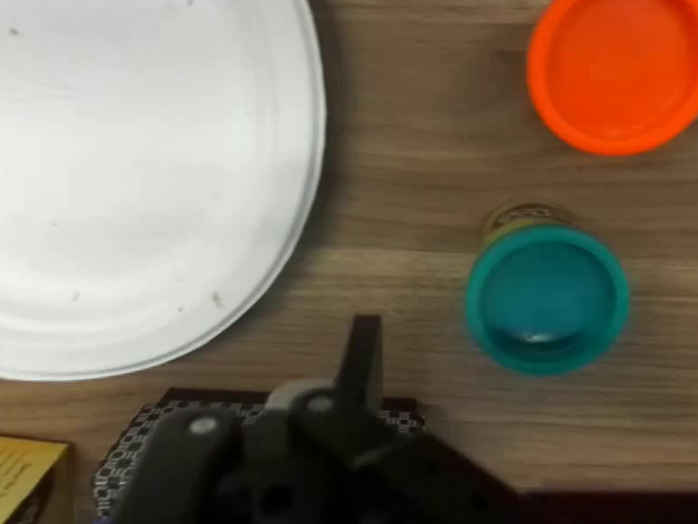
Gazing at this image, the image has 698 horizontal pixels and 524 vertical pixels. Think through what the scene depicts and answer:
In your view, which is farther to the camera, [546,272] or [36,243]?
[36,243]

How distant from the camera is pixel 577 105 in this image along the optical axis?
6.93 inches

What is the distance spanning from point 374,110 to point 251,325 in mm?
104

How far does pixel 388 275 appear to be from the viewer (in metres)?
0.262

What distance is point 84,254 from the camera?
0.276 meters

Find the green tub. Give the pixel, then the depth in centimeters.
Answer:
(548, 299), 20.5 centimeters

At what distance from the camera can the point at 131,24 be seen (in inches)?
9.39

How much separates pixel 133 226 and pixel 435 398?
0.462 ft

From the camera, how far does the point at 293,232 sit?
240mm

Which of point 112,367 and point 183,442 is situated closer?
point 183,442

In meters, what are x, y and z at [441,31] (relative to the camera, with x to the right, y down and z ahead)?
(0.032, -0.080, 0.223)

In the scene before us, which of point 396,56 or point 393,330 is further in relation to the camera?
point 393,330

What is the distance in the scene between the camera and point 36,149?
262 millimetres

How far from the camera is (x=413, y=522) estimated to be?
8.7 centimetres

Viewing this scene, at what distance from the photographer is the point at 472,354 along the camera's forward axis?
10.64 inches

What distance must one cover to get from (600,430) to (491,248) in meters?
0.128

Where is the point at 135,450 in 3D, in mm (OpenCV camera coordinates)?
(-76, 68, 252)

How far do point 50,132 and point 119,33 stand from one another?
0.155ft
